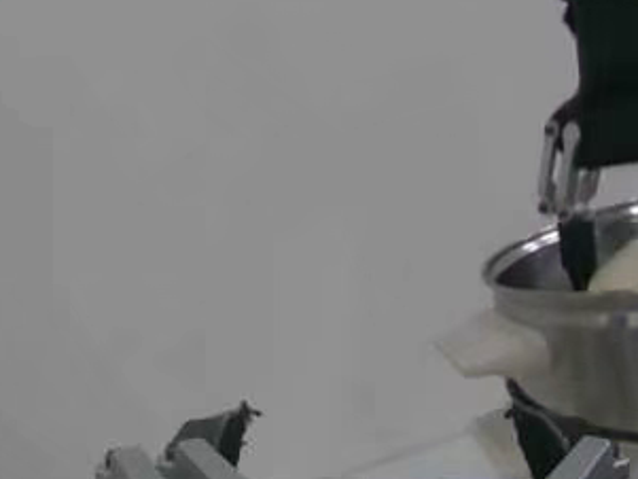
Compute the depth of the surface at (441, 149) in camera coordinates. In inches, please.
27.1 inches.
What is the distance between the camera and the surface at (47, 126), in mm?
632 millimeters.
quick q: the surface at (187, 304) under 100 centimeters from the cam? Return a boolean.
True
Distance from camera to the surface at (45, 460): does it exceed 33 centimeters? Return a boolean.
True
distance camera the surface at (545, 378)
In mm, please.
342 millimeters.
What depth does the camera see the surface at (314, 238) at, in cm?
67.4 centimeters.
